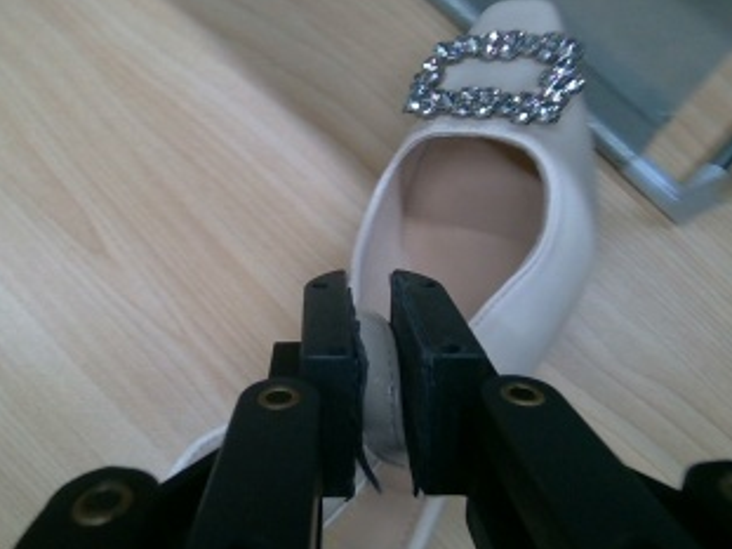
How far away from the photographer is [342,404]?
0.08 metres

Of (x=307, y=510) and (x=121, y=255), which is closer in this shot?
(x=307, y=510)

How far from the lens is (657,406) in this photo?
0.22 meters

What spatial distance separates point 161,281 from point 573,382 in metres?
0.18

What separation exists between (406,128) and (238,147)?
75mm

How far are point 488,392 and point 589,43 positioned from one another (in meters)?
0.23

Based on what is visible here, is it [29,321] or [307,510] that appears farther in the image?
[29,321]

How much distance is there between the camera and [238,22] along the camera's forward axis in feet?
0.76

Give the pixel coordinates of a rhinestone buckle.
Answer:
[495,74]

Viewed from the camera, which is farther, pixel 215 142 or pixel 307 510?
pixel 215 142

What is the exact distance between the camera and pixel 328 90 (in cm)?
23.0

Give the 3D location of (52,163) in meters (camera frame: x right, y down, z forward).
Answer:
(-0.136, -0.048, 0.211)

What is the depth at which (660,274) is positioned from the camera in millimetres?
233

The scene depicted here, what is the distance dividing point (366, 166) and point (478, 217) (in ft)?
0.18

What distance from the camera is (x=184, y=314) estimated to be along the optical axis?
20.8cm

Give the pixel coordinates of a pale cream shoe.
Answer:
(486, 206)

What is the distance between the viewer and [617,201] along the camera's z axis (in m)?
0.24

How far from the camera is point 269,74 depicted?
22.8 cm

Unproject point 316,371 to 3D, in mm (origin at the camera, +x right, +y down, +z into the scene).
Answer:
(-8, 15, 78)
